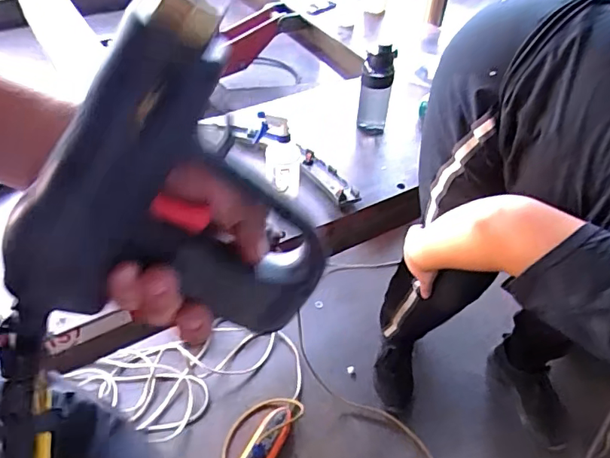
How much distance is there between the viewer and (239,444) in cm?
126.2

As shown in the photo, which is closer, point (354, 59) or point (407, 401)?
point (407, 401)

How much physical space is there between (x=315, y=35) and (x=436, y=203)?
1131 millimetres

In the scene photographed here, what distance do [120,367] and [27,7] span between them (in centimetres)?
156.7

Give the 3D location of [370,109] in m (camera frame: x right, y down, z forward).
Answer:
(0.175, -0.317, 1.344)

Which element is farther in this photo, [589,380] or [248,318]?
[589,380]

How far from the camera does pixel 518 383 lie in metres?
1.35

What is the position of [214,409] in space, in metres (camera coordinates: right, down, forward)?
(-0.241, 0.479, 1.342)

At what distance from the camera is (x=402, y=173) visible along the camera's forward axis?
1236 mm

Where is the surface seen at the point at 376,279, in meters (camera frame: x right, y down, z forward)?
(0.232, 0.163, 1.646)

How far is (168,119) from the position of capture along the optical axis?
0.24 meters

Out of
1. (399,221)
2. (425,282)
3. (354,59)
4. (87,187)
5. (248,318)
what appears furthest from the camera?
(354,59)

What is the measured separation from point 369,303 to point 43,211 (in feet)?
4.55

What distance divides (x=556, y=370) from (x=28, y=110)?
135.6 cm

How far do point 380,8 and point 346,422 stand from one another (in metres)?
1.56

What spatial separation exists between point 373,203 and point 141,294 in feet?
3.00

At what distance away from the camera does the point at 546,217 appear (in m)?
0.73

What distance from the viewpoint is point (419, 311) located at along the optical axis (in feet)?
3.69

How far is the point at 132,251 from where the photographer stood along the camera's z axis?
26.3 centimetres

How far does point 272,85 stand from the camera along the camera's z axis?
2655 millimetres

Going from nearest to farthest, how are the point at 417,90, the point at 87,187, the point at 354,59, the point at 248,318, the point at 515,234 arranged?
the point at 87,187 < the point at 248,318 < the point at 515,234 < the point at 417,90 < the point at 354,59

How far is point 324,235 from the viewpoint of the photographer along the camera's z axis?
1.17m

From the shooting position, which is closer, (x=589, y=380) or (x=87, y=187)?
(x=87, y=187)
